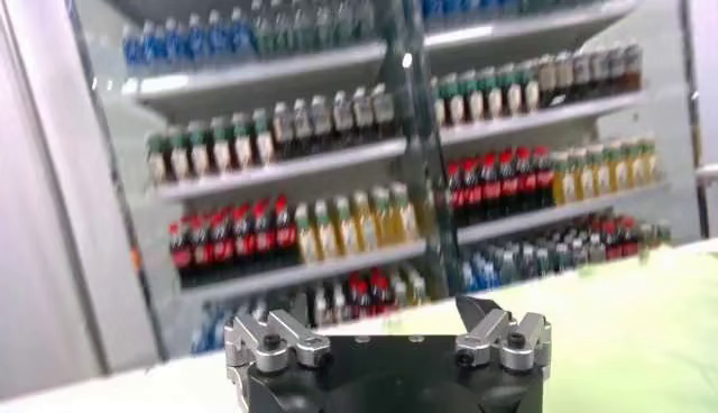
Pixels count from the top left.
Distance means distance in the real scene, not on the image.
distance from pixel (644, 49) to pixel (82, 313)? 2.30 meters.
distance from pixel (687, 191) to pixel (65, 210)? 2.32 meters.
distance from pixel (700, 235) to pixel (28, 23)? 2.49 meters.
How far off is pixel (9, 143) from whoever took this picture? 1.25 meters.
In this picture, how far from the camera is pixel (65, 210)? 1.32 meters.
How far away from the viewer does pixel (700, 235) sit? 1.36 meters.
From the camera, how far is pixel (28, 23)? 1.24 meters.
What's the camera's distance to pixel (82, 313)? 1.33 meters.
